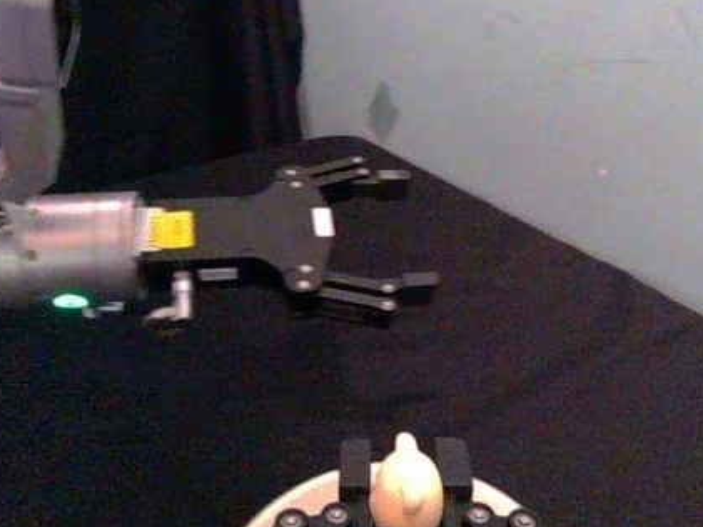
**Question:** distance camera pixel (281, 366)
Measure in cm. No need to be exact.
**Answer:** 46 cm.

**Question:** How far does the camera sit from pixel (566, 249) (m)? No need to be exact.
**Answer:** 0.56 m.

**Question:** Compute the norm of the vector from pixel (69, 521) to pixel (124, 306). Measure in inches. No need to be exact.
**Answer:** 5 in.

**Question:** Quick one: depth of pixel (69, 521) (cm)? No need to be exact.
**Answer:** 35 cm.

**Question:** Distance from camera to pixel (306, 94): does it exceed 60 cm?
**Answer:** Yes.

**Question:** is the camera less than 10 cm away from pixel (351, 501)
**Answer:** No.

